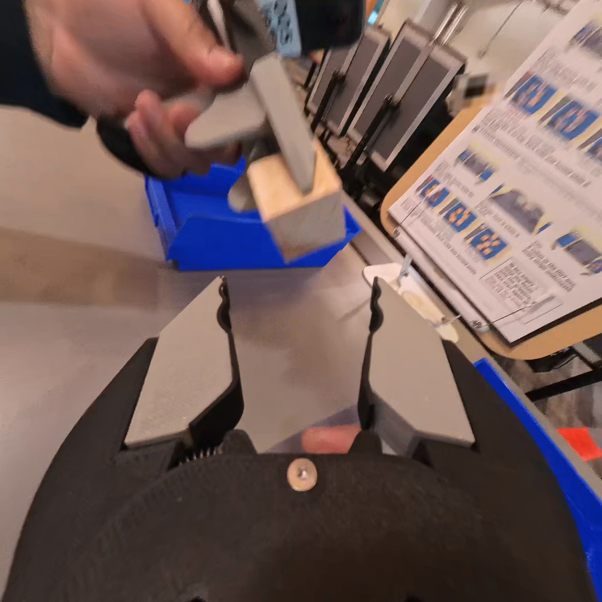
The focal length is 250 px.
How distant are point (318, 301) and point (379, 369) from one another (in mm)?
351

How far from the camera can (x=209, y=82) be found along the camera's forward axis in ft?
0.456

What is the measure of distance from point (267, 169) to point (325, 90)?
44.06 inches

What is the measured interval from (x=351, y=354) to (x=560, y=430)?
1.767m

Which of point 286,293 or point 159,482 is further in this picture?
point 286,293

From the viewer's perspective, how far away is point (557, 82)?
307 millimetres

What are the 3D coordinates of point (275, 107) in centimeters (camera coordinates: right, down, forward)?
(-1.2, -9.0, 11.8)

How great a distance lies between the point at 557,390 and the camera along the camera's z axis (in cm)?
62.5

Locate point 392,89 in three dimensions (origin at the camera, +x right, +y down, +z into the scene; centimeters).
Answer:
(28.7, -66.3, 79.0)

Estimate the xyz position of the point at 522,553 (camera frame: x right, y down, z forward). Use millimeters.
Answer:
(37, 42, 42)

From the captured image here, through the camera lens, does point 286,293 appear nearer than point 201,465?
No

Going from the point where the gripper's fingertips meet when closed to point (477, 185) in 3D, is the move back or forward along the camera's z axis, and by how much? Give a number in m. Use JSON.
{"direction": "forward", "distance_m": 0.218}

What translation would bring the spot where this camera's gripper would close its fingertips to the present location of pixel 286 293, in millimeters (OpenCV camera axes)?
(-24, 2, 252)

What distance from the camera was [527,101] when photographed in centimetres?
32.6

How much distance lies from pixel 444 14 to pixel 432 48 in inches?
252.34

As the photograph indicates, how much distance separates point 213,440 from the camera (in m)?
0.068

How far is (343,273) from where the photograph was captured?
511 mm

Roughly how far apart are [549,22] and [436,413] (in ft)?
23.015

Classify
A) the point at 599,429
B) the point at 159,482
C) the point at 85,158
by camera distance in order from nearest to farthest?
the point at 159,482
the point at 85,158
the point at 599,429

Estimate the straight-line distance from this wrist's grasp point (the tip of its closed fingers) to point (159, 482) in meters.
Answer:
0.118

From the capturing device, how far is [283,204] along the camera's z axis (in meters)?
0.121

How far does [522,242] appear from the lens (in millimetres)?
343

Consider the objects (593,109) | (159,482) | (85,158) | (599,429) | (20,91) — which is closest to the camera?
(159,482)

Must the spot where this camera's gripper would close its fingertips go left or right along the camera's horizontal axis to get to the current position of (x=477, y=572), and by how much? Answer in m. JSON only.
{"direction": "right", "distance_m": 0.027}

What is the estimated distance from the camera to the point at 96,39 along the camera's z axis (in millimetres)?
143

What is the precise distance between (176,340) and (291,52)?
0.236 m
